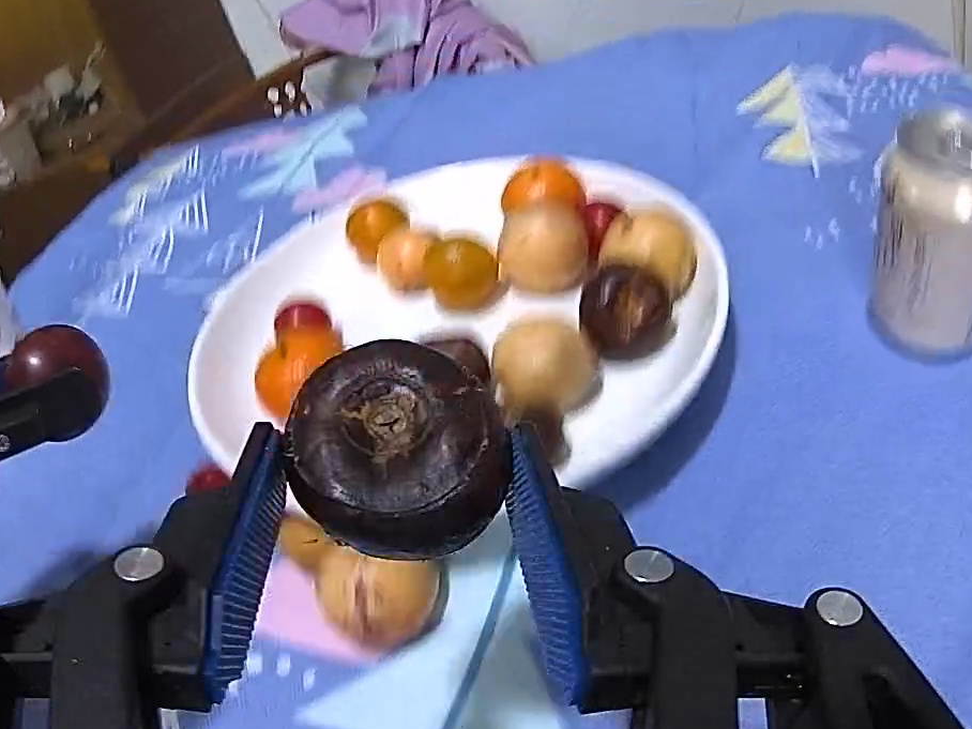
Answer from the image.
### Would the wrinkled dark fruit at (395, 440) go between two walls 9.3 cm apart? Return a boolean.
true

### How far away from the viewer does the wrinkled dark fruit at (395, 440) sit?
111 mm

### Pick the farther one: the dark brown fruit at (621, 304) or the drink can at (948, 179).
the dark brown fruit

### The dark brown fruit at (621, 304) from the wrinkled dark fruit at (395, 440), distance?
175 mm

